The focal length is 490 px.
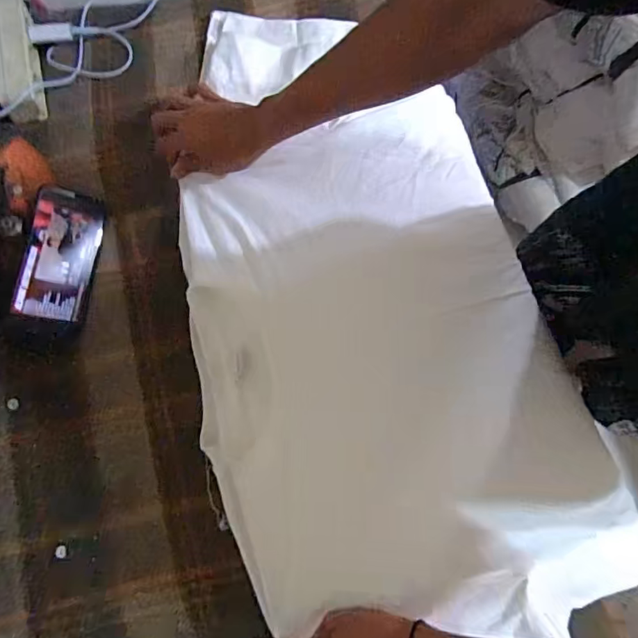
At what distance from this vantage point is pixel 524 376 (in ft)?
1.818

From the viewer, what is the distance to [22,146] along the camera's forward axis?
55.9cm

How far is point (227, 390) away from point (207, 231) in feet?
0.591

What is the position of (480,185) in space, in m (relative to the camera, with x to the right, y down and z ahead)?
(0.195, -0.166, 0.582)

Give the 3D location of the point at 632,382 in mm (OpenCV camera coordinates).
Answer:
(363, 67, 607)

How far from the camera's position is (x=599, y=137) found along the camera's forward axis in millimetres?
1104

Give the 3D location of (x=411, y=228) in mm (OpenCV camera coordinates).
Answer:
(108, -110, 573)

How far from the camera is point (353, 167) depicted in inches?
22.72

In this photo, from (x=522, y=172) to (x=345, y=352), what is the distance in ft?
3.172

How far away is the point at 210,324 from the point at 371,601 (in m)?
0.298

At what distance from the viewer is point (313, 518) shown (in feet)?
1.705

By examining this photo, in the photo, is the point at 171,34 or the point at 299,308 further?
the point at 171,34

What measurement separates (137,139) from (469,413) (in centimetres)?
53.2

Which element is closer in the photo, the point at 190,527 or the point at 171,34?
the point at 190,527

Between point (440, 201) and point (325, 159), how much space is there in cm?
14.7

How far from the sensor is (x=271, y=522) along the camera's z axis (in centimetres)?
51.3

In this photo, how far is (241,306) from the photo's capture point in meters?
0.539

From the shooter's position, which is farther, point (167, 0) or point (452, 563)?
point (167, 0)

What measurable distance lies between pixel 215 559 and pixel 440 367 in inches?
11.92

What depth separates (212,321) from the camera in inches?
20.81

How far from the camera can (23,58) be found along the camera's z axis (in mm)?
555
